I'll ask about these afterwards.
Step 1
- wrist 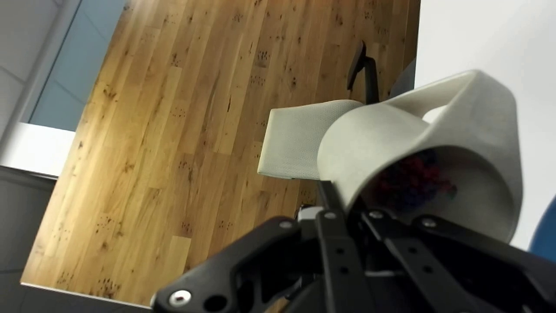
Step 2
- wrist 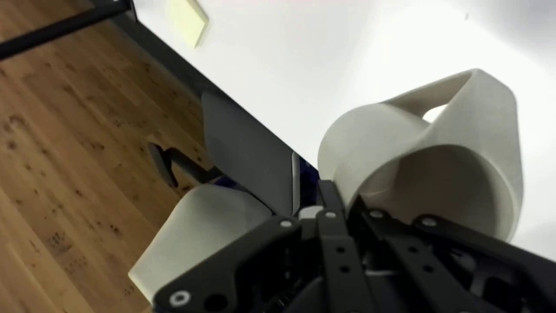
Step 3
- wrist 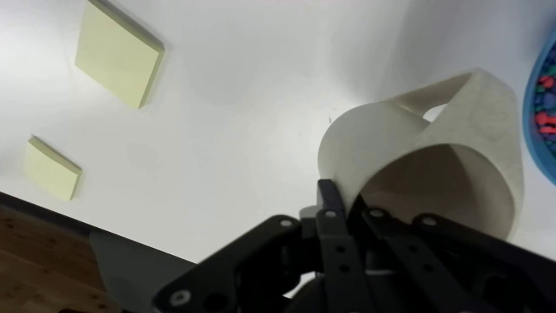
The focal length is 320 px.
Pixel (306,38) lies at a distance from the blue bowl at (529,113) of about 0.5 ft.
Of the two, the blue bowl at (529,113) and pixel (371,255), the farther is the blue bowl at (529,113).
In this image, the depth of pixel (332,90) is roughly 0.9 ft.
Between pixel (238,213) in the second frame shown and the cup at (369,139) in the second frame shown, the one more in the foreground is the cup at (369,139) in the second frame shown.
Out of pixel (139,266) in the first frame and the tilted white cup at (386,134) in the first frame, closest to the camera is the tilted white cup at (386,134) in the first frame.
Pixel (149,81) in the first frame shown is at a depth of 7.9 ft.
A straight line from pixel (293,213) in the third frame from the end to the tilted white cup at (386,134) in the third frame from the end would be 6.7 ft long.
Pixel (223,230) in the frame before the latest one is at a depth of 4.7 ft.
